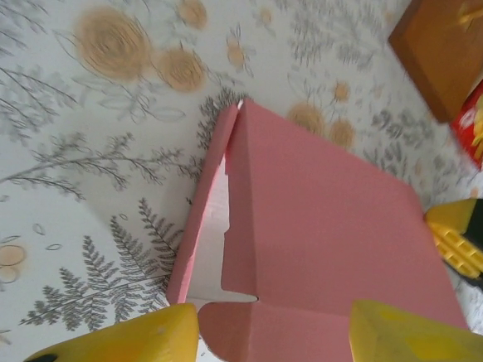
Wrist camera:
Measured left/right from the fingertips, the paper box at (327,232) sits 3.1 cm to the right.
Lining the jaws up with the flower-printed table cover at (117,86) requires a translation of 9.2 cm to the left and 4.9 cm up.
The arm's lateral step to align the jaws with the red-yellow foil packet at (478,124) is 25.2 cm to the right.
